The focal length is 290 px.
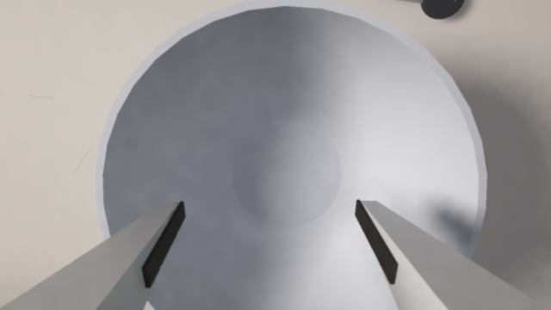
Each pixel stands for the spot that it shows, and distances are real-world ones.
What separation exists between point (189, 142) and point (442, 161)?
0.386ft

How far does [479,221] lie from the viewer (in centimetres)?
10.9

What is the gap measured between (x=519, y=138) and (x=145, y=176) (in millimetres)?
195

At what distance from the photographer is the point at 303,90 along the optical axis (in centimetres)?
14.5

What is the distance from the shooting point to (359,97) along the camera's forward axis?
0.14 meters

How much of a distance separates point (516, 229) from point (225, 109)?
0.18m

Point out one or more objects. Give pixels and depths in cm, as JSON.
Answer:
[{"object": "bowl", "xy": [288, 155], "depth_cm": 15.8}]

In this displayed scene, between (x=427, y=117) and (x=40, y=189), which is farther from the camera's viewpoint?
(x=40, y=189)

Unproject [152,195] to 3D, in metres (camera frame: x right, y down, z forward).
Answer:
(-0.059, 0.020, 0.138)

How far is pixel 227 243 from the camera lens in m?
0.16

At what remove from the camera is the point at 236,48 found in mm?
120

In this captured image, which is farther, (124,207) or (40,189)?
(40,189)

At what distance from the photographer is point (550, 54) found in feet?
0.48

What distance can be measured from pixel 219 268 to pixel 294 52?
0.12 m

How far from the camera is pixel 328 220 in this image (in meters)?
0.16

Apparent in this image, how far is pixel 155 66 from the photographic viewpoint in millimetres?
106

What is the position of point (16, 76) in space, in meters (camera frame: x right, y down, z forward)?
(-0.146, -0.044, 0.161)
